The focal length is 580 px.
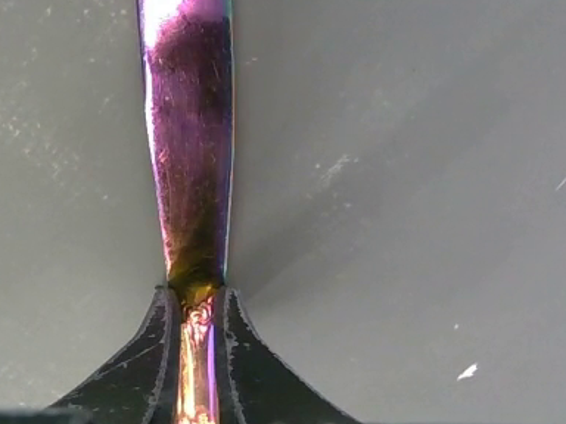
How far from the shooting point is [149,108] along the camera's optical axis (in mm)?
124

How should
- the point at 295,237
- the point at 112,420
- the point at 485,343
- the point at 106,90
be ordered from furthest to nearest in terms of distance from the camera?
1. the point at 485,343
2. the point at 295,237
3. the point at 106,90
4. the point at 112,420

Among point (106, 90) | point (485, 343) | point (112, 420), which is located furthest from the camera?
point (485, 343)

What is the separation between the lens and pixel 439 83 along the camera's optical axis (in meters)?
0.13

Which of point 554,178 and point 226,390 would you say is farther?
point 554,178

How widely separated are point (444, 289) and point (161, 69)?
0.296ft

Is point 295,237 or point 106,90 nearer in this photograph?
point 106,90

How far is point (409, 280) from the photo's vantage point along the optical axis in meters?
0.15

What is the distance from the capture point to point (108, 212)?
5.33 inches

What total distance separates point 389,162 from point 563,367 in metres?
0.08

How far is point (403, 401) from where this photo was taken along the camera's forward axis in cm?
17.0

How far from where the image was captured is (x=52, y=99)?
0.402ft

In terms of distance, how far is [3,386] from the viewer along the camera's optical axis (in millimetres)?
155

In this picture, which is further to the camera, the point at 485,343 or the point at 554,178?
the point at 485,343

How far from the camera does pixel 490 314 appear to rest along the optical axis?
0.16 meters

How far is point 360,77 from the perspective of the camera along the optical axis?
0.13 meters

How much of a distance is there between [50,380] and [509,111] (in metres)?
0.14

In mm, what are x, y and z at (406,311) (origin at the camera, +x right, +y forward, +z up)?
(32, 156, -26)

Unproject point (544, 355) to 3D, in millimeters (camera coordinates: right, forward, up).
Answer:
(72, 167, -40)

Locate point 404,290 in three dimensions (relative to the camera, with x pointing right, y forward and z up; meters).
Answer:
(0.031, 0.153, -0.020)

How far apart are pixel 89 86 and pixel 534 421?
15.7cm

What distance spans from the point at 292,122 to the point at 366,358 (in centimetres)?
7.1

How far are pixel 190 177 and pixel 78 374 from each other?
70mm
